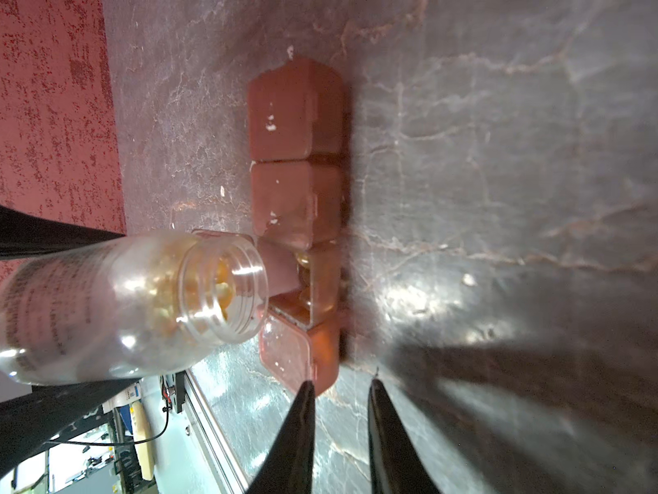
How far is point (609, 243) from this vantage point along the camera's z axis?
55 millimetres

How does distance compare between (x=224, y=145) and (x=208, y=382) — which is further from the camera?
(x=208, y=382)

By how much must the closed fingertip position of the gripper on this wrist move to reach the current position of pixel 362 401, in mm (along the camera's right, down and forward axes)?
(12, 13, 22)

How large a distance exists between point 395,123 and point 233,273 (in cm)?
7.4

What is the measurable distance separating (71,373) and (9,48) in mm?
630

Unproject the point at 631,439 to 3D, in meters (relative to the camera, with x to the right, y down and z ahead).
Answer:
(0.064, 0.038, 0.057)

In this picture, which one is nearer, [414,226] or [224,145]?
[414,226]

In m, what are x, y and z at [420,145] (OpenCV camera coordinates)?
(0.028, -0.029, 0.082)

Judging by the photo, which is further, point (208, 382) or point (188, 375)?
point (188, 375)

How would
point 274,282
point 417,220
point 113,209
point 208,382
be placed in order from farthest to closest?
1. point 113,209
2. point 208,382
3. point 274,282
4. point 417,220

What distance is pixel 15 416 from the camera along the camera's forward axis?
0.092 m

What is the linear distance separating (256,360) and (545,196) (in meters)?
0.183

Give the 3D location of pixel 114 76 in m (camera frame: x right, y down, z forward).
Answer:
(-0.345, -0.258, 0.452)

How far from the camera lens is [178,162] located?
261 mm

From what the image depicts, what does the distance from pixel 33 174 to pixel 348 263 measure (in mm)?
670

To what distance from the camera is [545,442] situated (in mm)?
69

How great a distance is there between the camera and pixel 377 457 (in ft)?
0.238

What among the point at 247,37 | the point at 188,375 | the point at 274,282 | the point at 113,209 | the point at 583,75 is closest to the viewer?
the point at 583,75

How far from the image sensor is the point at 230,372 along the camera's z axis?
23.3 cm

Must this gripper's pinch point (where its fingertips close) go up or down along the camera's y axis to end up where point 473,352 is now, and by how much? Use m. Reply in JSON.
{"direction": "up", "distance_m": 0.020}

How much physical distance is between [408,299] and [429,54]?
70 mm

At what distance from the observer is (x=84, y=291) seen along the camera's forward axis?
0.092m

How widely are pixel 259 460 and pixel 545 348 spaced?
0.217 meters

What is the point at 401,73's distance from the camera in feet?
0.274

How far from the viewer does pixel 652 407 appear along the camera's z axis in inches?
2.13

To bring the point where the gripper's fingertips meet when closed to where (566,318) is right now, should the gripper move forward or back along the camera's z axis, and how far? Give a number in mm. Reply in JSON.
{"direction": "back", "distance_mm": 33}

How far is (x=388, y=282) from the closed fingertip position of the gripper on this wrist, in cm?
4.1
